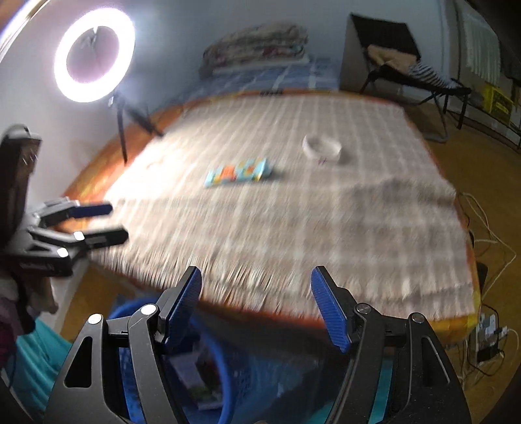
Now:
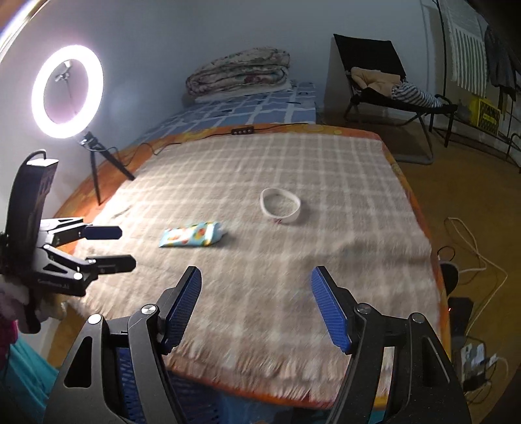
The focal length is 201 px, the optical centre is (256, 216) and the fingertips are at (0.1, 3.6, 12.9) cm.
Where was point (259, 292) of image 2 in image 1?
[316, 216]
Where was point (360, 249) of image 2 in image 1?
[398, 185]
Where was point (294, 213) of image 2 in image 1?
[336, 155]
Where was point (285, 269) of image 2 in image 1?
[336, 198]
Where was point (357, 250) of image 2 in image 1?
[396, 186]
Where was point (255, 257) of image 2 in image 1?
[307, 188]
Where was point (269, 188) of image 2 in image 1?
[310, 135]
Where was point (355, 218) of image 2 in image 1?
[389, 163]
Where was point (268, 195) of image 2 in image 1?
[310, 140]
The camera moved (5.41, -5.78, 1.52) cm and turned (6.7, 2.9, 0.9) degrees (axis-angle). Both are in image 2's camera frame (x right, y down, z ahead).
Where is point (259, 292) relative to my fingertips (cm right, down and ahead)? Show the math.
Same point in image 1: (316, 216)
Lens distortion: too large to triangulate
Depth ≈ 21.1 cm
Right of the camera ≈ 0.3 cm
Down from the camera ≈ 8.4 cm
Offset = (right, down, depth) − fingertips = (0.3, 8.4, 21.1) − (0.1, 3.6, 12.9) = (0.2, 4.8, 8.2) cm
Is that point where the fingertips would close? no
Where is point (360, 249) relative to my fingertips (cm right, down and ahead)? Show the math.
Same point in image 1: (398, 185)
Lens distortion: too large to triangulate
Depth ≈ 21.7 cm
Right of the camera ≈ 12.6 cm
Down from the camera ≈ 3.9 cm
Offset = (right, down, depth) − fingertips = (12.6, 3.9, 21.7) − (0.1, 3.6, 12.9) = (12.5, 0.3, 8.8) cm
Is that point where the fingertips would close? no
